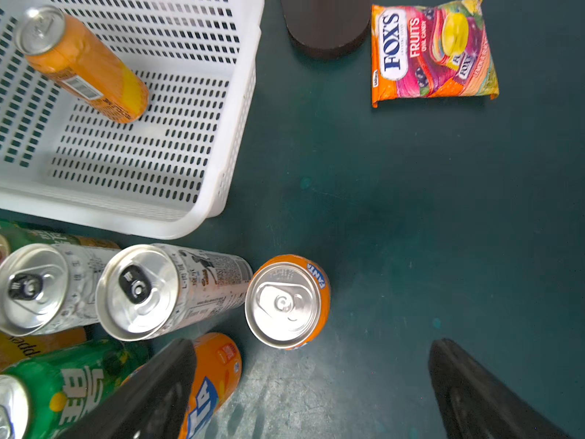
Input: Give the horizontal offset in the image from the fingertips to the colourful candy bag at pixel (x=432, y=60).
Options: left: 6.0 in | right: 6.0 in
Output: right: 6.0 in
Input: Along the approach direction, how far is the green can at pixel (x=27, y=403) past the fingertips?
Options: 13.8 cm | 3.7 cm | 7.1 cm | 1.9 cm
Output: 3.7 cm
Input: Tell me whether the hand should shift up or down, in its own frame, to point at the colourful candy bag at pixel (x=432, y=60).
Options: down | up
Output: up
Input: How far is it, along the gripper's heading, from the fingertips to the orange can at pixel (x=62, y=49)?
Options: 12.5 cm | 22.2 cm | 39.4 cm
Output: 22.2 cm
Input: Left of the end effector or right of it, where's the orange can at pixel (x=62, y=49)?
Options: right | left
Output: left
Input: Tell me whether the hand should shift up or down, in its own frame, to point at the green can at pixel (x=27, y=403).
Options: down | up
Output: down
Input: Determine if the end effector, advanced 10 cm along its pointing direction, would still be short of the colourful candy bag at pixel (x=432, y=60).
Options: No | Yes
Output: Yes
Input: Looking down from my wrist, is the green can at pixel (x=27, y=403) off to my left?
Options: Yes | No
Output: Yes
